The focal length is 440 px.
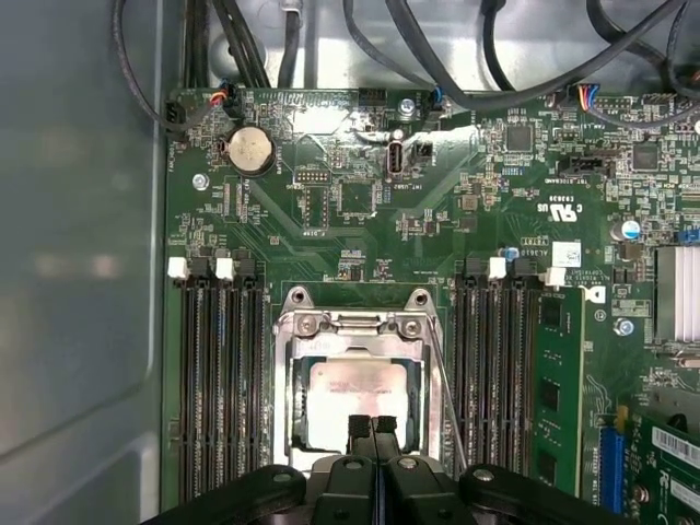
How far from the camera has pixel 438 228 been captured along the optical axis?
0.649 feet

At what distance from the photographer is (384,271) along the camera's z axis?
0.198 m

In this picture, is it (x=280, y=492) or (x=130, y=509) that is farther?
(x=130, y=509)

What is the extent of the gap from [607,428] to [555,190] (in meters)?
0.109

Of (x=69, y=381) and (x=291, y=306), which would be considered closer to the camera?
(x=69, y=381)

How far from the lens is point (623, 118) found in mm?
197

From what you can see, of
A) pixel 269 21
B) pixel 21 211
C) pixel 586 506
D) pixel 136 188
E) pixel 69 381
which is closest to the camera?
pixel 586 506

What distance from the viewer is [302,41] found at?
215 millimetres

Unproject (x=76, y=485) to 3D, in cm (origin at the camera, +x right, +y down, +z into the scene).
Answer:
(-9.1, 7.3, 14.4)

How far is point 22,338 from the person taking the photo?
119 millimetres

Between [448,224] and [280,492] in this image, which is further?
[448,224]

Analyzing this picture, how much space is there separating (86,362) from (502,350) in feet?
0.544

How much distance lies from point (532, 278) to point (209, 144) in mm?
157

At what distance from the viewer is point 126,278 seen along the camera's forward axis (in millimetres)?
173

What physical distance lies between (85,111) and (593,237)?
0.210m

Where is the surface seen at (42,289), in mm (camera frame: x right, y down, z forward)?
(-89, 6, 126)

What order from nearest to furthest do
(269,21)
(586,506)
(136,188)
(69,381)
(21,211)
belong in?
(586,506)
(21,211)
(69,381)
(136,188)
(269,21)

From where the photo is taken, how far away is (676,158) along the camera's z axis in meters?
0.196

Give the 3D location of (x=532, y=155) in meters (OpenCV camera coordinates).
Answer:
(0.084, -0.051, 0.198)

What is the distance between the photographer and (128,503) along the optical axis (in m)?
0.182

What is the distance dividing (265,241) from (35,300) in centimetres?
9.4

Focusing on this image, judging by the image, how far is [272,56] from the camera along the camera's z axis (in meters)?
0.216

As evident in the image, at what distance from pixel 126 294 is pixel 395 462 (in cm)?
12.4
